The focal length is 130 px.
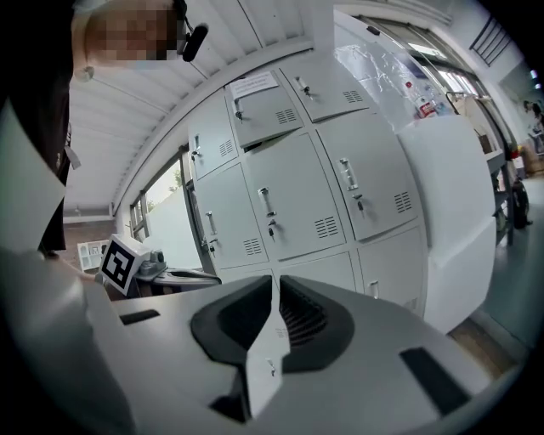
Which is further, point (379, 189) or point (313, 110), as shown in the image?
point (313, 110)

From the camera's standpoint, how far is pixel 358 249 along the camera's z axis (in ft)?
1.28

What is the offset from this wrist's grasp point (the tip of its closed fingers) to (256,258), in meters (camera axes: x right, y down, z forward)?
(-0.069, 0.128, 0.392)

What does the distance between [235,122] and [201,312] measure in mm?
610

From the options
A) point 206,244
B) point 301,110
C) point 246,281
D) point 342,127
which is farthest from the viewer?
point 206,244

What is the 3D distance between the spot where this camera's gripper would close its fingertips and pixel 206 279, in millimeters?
136

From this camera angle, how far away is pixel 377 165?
35.8cm

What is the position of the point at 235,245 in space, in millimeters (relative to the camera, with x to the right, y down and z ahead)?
(-167, 136, 524)

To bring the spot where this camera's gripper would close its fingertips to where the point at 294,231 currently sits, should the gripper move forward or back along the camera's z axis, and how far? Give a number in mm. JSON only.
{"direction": "forward", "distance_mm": 342}

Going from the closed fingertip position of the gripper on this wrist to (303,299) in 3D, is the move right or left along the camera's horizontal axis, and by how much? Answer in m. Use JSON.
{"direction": "right", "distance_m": 0.024}

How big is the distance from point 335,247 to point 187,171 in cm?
202.6

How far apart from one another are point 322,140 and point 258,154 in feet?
0.81

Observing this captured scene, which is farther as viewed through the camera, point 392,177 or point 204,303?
point 392,177

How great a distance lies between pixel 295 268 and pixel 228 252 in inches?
11.68

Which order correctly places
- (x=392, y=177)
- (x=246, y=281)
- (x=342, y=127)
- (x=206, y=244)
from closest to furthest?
(x=246, y=281) → (x=392, y=177) → (x=342, y=127) → (x=206, y=244)

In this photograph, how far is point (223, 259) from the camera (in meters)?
0.55

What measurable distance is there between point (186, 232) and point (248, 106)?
180.9cm

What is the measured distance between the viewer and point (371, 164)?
0.36 meters

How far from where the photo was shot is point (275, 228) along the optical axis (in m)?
0.47

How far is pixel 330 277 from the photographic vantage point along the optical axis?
418mm

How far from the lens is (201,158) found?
57.6cm

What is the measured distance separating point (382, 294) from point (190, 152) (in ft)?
3.69

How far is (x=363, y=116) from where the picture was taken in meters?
0.36

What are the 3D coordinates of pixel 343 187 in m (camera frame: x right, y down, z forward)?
(0.231, -0.090, 0.396)

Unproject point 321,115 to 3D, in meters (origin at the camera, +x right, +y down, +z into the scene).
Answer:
(0.175, -0.369, 0.398)

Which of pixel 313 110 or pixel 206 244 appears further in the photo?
pixel 206 244

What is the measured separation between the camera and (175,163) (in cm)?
174.8
